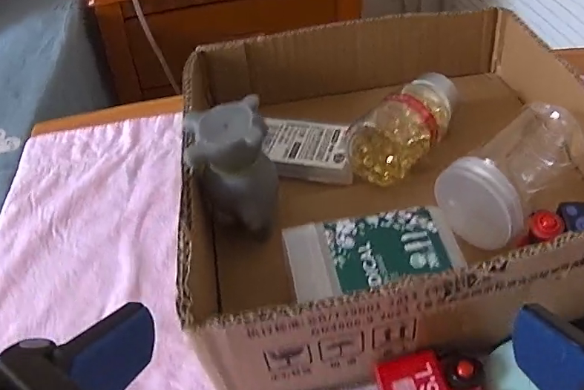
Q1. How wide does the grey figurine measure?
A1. 4.2 centimeters

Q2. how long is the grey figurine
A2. 6.7 centimeters

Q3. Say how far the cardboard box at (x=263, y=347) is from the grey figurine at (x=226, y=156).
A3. 10.0 centimeters

